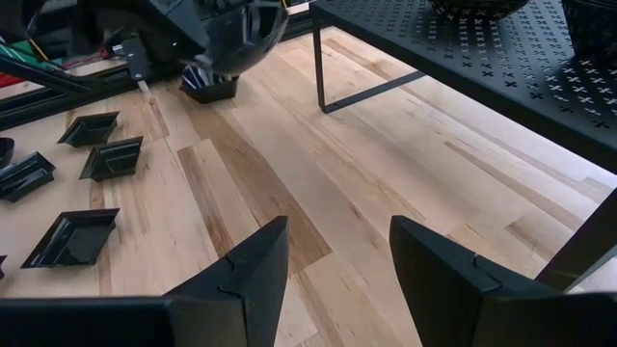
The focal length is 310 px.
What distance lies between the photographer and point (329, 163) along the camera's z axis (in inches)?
13.69

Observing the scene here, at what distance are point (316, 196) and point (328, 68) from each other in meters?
0.281

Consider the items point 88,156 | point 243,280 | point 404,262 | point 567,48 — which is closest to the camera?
point 243,280

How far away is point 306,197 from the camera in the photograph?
315 millimetres

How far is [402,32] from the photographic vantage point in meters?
0.249

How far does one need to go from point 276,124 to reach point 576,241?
328mm

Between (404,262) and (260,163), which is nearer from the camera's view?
(404,262)

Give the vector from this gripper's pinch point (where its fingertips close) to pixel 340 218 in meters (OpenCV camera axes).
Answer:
(0.011, 0.020, 0.183)

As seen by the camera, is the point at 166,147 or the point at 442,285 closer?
the point at 442,285

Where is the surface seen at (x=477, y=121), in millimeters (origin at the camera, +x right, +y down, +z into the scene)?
(194, -66, 377)

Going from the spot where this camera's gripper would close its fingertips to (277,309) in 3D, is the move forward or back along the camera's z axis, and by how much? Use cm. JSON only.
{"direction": "back", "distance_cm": 2.2}

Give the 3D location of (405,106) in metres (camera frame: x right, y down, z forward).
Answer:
(0.117, -0.093, 0.415)

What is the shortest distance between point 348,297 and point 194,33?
236mm

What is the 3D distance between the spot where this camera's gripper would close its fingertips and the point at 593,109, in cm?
14.6

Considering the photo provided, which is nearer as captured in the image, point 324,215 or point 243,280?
point 243,280

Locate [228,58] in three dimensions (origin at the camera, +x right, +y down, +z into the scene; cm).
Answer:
(-7.0, -9.4, 24.7)

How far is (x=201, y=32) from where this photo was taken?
0.798 feet

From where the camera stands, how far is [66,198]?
1.142 feet

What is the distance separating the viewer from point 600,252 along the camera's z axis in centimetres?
16.2

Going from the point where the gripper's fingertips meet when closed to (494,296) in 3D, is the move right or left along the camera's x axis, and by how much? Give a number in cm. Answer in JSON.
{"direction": "right", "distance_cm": 2.1}

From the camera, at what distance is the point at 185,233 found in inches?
11.65

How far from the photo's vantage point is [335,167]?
0.343m

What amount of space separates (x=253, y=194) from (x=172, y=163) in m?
0.124

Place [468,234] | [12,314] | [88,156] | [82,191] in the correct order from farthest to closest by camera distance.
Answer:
[88,156] → [82,191] → [468,234] → [12,314]

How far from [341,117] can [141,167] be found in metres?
0.256

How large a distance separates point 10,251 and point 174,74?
1.160 feet

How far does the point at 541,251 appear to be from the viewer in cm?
25.0
